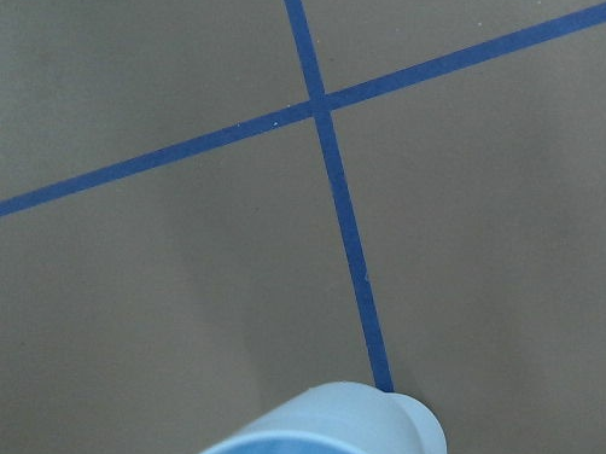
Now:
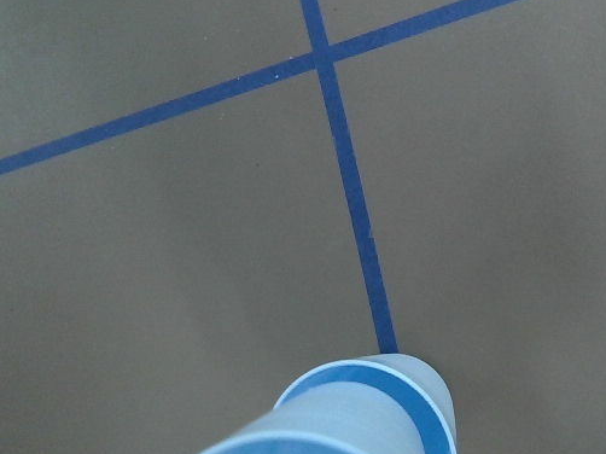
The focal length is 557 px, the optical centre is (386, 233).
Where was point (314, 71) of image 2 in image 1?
[311, 119]
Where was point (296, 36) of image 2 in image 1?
[294, 85]
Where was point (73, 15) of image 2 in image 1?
[78, 60]
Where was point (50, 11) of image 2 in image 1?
[55, 56]
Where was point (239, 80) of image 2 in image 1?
[239, 126]
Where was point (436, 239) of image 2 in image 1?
[429, 283]
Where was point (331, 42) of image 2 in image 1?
[327, 91]
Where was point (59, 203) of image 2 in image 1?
[66, 243]
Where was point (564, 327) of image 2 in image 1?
[552, 370]
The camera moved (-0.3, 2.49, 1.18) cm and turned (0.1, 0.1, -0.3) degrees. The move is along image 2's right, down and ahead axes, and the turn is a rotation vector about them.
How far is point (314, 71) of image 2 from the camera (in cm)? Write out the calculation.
Match in image 1: (311, 119)
Lens distortion: small
Corrected for the turn = (311, 119) rotated by (-0.1, -0.1, 0.3) degrees = (311, 120)
Shift in y = 120 - 71 = 49 px
Pixels from centre = 120 - 233 = -113 px
Depth = (focal length · move down - pixels from centre · move ahead) / shift = (557 · 2.49 - (-113) · 1.18) / 49 = (1386.93 - (-133.34)) / 49 = 1520.27 / 49 = 31.0 cm
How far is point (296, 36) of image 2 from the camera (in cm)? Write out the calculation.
Match in image 1: (294, 85)
Lens distortion: small
Corrected for the turn = (294, 85) rotated by (-0.1, -0.1, 0.3) degrees = (294, 86)
Shift in y = 86 - 36 = 50 px
Pixels from centre = 86 - 233 = -147 px
Depth = (focal length · move down - pixels from centre · move ahead) / shift = (557 · 2.49 - (-147) · 1.18) / 50 = (1386.93 - (-173.46)) / 50 = 1560.39 / 50 = 31.2 cm
